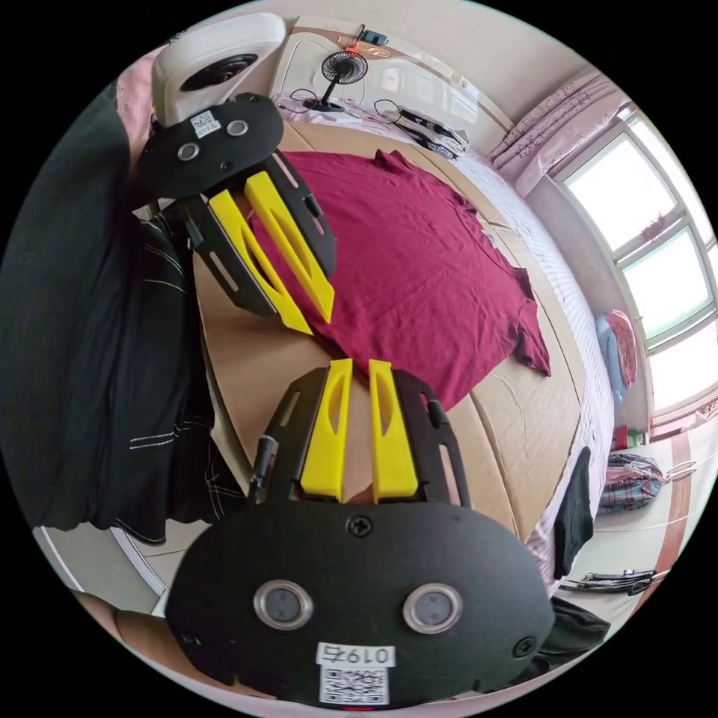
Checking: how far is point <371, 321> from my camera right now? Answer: The depth is 28.4 cm.
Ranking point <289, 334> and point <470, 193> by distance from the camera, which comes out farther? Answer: The more distant is point <470, 193>.
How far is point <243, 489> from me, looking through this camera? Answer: That's 18.4 cm.
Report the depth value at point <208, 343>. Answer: Somewhere near 21.5 cm.
